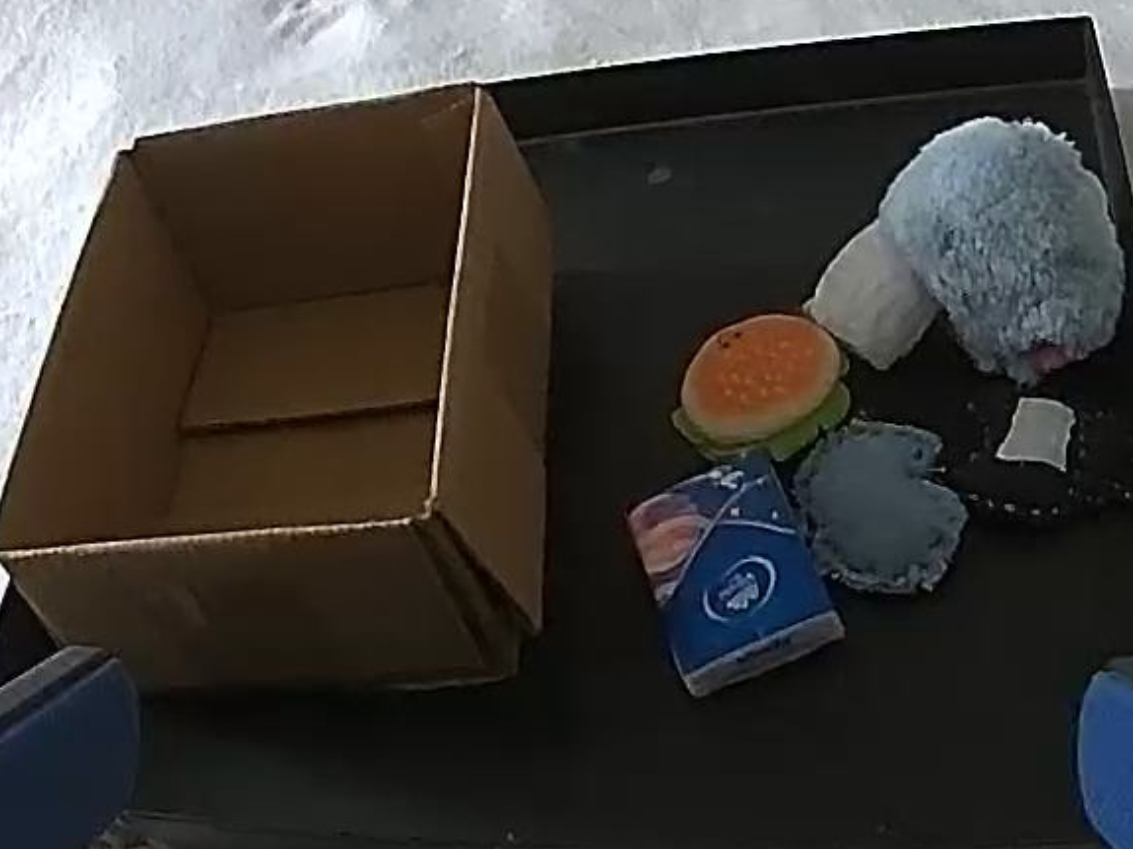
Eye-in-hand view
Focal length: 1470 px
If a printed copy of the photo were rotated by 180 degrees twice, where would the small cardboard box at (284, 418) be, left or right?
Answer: Left
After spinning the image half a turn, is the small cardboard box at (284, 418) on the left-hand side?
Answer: No
